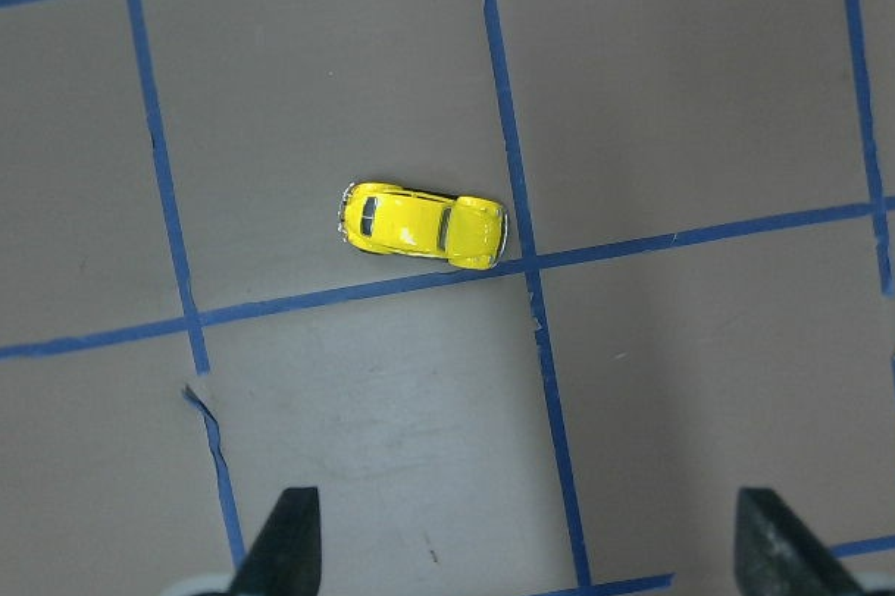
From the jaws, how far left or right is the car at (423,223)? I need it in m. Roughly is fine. 0.04 metres to the left
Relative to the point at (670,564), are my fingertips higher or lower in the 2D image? higher
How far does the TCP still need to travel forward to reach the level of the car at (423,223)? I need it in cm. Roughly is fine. 28 centimetres
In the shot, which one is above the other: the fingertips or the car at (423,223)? the car at (423,223)
